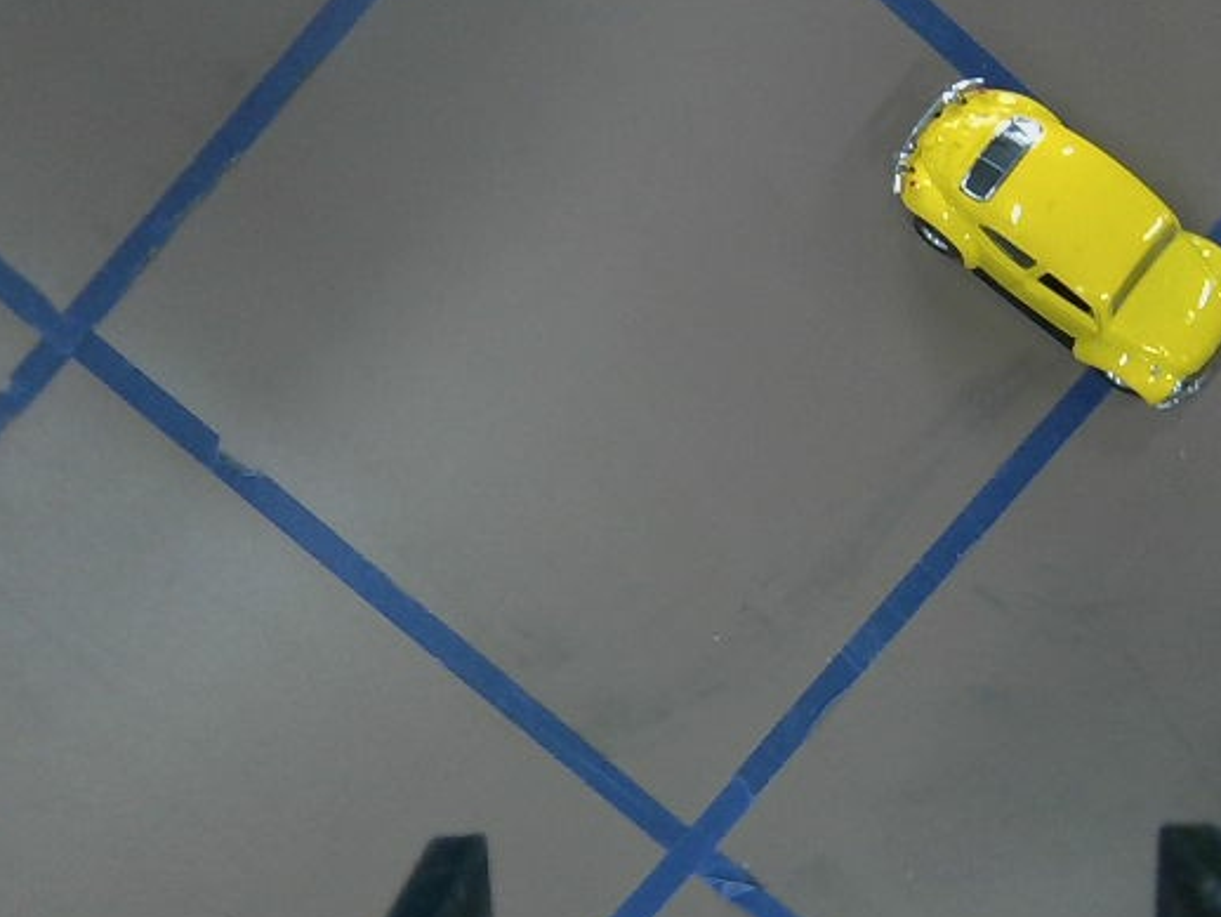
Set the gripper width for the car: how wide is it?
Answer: Roughly 0.048 meters
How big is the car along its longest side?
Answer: Roughly 0.111 meters
